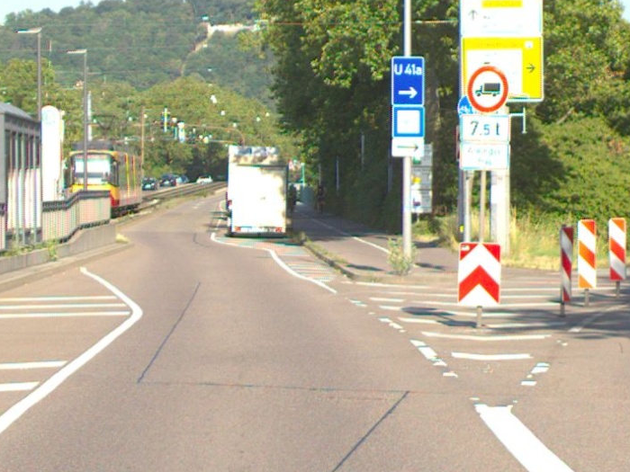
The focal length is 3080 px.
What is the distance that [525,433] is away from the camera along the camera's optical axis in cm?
2121

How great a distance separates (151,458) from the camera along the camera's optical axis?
738 inches

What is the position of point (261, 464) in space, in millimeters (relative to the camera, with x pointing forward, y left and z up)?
(18308, 317, -1348)

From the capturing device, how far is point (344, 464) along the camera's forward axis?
18409 mm

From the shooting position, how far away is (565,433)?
21.2 meters

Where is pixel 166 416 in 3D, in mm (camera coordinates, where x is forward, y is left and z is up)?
(22211, 1064, -1296)

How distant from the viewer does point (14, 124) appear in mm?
51049

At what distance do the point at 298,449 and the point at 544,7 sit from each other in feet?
189

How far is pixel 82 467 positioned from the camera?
710 inches

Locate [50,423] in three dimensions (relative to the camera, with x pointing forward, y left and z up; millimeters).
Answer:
(21196, 1814, -1277)

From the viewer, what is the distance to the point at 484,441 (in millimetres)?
20287

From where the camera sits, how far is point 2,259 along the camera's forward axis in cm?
5055

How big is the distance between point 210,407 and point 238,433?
9.07ft

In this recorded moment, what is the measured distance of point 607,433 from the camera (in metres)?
21.3
